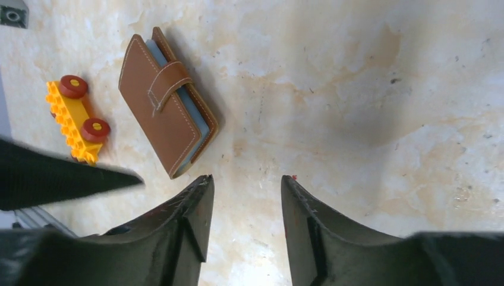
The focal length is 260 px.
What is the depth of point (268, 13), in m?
0.164
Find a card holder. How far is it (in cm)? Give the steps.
Location: (153, 83)
Opposite edges: (130, 41), (197, 157)
Apparent size = √((197 - 130)² + (157 - 41)²) = 134 px
Actual size ≈ 10.7 cm
Distance = focal length · actual size / apparent size = 260 · 10.7 / 134 = 20.8 cm
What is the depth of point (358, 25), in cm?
13.6
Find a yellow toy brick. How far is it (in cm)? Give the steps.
Location: (84, 129)
Opposite edges: (60, 78), (97, 156)
Apparent size = √((97 - 60)² + (156 - 78)²) = 86 px
Actual size ≈ 9.9 cm
Distance = focal length · actual size / apparent size = 260 · 9.9 / 86 = 29.9 cm
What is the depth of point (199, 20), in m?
0.197
